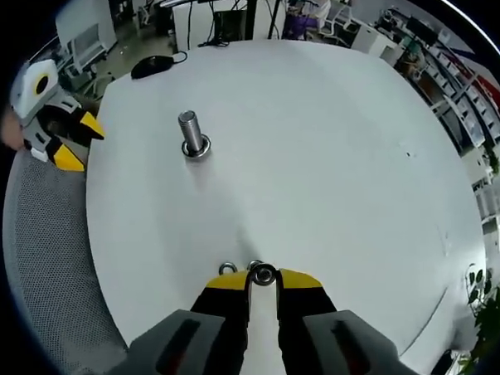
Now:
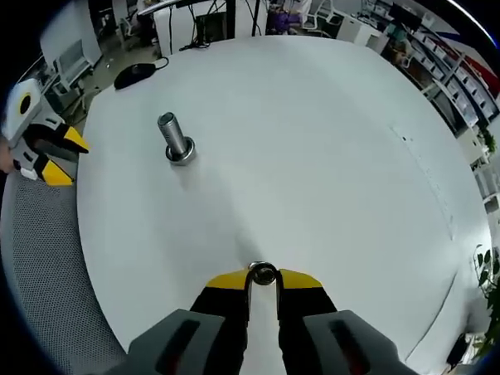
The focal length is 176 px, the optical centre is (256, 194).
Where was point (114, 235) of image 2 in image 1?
[123, 221]
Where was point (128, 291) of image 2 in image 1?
[131, 277]
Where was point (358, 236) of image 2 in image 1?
[355, 244]
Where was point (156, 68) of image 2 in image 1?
[174, 62]
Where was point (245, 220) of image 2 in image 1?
[252, 219]
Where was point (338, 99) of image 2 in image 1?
[349, 112]
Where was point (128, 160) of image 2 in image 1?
[142, 151]
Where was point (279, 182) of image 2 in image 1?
[286, 187]
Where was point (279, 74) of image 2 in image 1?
[295, 81]
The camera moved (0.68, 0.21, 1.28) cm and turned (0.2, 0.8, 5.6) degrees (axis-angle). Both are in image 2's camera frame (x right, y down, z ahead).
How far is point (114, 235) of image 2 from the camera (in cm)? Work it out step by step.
Match in image 1: (123, 221)
Lens distortion: too large to triangulate
Depth by eye ~ 15.8 cm
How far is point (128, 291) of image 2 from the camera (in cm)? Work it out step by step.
Match in image 1: (131, 277)
Lens distortion: too large to triangulate
Depth by eye ~ 13.6 cm
